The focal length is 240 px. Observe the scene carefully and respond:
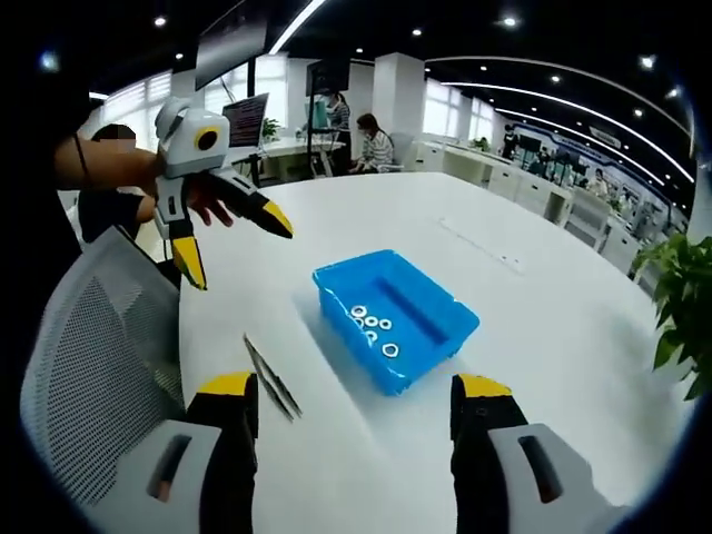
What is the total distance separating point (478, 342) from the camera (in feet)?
0.87

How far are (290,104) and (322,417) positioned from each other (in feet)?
14.57

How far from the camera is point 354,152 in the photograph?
2311mm

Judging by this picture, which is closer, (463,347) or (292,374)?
(292,374)

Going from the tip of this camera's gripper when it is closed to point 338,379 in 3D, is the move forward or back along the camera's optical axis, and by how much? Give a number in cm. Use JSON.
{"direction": "forward", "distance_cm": 9.6}

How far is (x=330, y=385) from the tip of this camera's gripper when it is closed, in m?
0.11

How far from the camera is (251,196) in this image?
8.90 inches

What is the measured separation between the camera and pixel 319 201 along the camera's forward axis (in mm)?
635

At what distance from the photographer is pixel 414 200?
2.267 ft

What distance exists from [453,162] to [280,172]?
235.0 centimetres

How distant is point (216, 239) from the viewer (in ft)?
1.46

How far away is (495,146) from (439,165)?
12.996ft

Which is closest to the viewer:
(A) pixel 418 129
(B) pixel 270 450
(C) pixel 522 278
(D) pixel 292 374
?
(B) pixel 270 450

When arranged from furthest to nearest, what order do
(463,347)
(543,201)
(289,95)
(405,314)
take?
(289,95), (543,201), (405,314), (463,347)

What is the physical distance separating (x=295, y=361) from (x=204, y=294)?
0.19 meters

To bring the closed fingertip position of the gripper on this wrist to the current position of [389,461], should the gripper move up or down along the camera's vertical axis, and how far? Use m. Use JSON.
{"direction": "down", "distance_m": 0.100}

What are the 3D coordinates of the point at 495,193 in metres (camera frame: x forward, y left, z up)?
(2.194, -1.533, 0.879)

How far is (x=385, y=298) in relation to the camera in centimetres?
32.3

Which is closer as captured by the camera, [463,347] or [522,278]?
[463,347]

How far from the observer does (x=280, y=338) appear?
258 mm

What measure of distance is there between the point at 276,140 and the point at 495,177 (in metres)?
2.67

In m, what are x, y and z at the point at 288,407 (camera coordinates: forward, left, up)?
(0.190, 0.066, -0.129)

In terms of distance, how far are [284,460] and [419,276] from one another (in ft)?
0.83

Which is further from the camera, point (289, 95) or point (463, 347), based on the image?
point (289, 95)

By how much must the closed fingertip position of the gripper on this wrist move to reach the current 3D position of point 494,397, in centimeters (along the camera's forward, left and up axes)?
(-2.2, -7.4, -1.0)

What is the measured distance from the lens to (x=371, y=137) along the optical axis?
2.00 m

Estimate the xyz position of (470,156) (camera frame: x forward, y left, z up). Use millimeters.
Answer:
(2616, -1498, 1546)
